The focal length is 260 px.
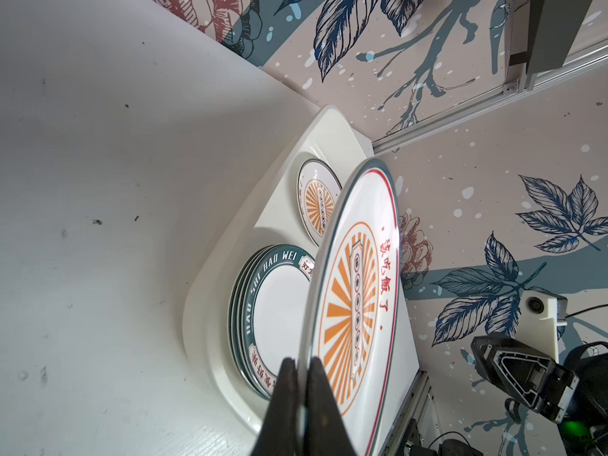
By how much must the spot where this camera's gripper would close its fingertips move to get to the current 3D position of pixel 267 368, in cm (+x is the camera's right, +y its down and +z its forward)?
(-3.9, 10.2, 20.2)

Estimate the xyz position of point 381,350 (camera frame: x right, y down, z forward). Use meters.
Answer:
(0.062, 0.093, 0.211)

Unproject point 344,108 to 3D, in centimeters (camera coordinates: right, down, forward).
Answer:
(10.5, -29.2, 66.9)

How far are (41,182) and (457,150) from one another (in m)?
0.911

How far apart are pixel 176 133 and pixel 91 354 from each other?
0.218 meters

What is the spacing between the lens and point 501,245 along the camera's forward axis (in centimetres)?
71.9

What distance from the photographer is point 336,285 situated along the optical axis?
13.9 centimetres

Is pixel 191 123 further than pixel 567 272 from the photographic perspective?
No

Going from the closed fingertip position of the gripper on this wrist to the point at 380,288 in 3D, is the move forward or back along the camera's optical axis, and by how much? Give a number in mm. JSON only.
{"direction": "forward", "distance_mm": 105}

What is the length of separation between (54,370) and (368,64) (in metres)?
0.627

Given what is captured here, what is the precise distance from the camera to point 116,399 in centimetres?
20.6

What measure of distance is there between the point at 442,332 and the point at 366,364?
772 millimetres

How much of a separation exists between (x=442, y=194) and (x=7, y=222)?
2.967 feet

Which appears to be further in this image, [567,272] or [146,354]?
[567,272]

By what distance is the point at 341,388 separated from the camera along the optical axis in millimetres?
152

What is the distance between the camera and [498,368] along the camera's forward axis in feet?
1.098

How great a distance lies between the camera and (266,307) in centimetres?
31.9

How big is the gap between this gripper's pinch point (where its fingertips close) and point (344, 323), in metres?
0.063

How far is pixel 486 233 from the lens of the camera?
740mm

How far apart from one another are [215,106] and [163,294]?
241mm

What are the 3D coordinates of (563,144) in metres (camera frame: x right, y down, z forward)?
(0.643, -0.192, 0.642)

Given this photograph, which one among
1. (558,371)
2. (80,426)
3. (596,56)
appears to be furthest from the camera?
(596,56)

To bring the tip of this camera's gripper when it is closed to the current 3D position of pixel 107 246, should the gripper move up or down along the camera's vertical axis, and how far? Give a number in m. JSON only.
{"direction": "up", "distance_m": 0.034}

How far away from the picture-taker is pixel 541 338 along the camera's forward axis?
0.360 m

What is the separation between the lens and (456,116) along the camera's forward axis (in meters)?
0.773

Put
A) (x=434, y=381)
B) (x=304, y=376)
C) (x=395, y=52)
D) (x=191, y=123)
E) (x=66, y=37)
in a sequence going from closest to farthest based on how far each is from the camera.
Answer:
(x=304, y=376)
(x=66, y=37)
(x=191, y=123)
(x=395, y=52)
(x=434, y=381)

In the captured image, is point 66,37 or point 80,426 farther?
point 66,37
